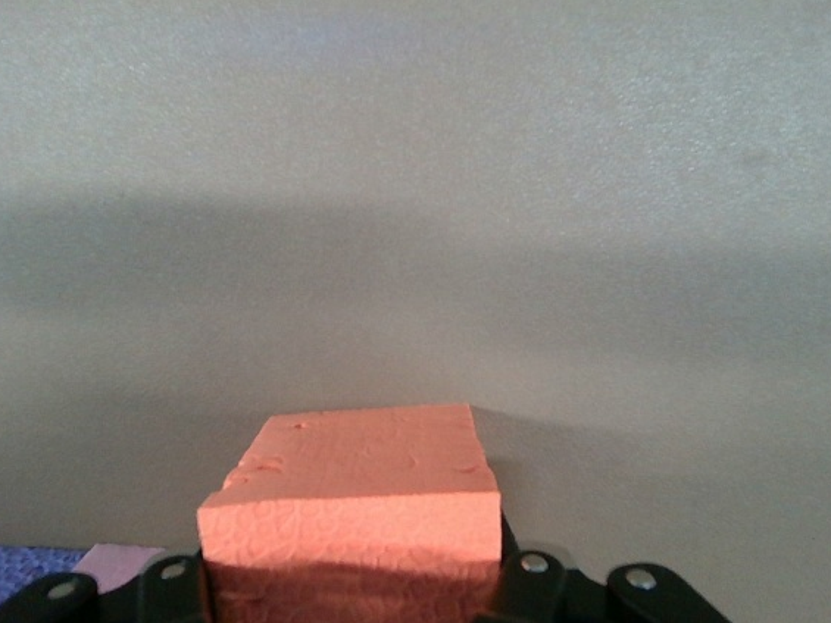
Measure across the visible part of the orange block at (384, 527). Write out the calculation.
Physical size: about 5.8 cm
Edge pixels: (199, 527), (499, 527)
Apparent size = 499 - 199 = 300 px
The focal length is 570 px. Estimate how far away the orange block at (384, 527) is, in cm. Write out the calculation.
Depth = focal length * physical size / apparent size = 570 * 5.8 / 300 = 11.0 cm
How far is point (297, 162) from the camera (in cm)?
15.6
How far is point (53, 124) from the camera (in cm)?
15.7
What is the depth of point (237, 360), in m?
0.168
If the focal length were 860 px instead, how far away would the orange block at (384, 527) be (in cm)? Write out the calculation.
Depth = focal length * physical size / apparent size = 860 * 5.8 / 300 = 16.6 cm
